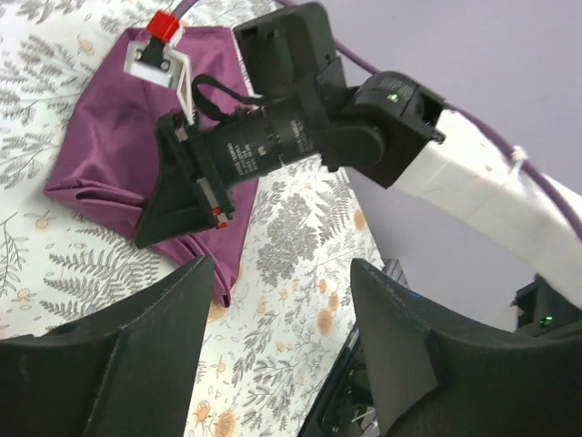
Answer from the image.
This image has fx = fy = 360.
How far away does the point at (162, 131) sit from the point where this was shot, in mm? 278 mm
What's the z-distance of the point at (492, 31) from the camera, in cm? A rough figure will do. 48 cm
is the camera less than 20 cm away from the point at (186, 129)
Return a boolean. false
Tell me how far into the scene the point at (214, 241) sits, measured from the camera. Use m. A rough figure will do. 0.41 m
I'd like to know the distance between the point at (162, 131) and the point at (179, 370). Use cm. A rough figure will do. 22 cm
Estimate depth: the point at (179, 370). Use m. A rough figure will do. 0.11 m
